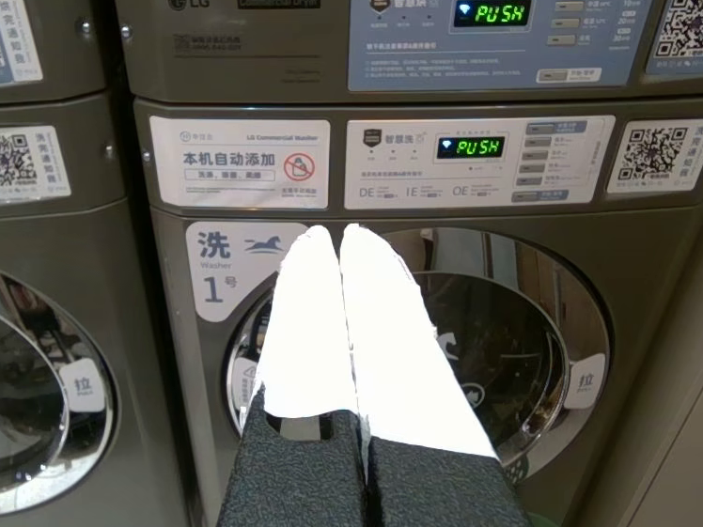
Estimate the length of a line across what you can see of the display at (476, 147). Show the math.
Actual size ≈ 6.8 cm
Edge pixels: (437, 147), (504, 147)
Apparent size = 504 − 437 = 67 px
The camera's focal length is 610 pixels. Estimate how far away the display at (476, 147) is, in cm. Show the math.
Depth = focal length × actual size / apparent size = 610 × 6.8 / 67 = 61.9 cm
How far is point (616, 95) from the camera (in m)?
0.594
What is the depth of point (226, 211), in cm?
67.2
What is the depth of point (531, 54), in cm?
56.5
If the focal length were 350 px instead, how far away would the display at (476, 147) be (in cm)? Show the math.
Depth = focal length × actual size / apparent size = 350 × 6.8 / 67 = 35.5 cm
